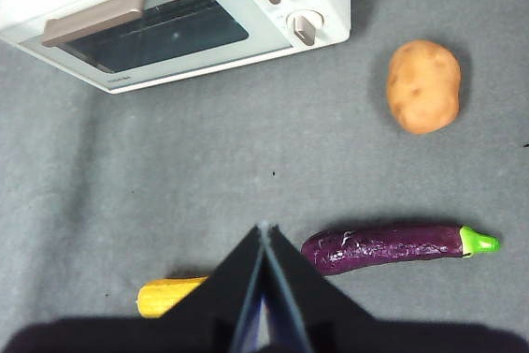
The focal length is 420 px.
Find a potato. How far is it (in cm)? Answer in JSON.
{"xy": [423, 78], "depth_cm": 37.7}
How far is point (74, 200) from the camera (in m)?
0.630
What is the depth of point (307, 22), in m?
0.415
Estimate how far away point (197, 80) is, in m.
0.582
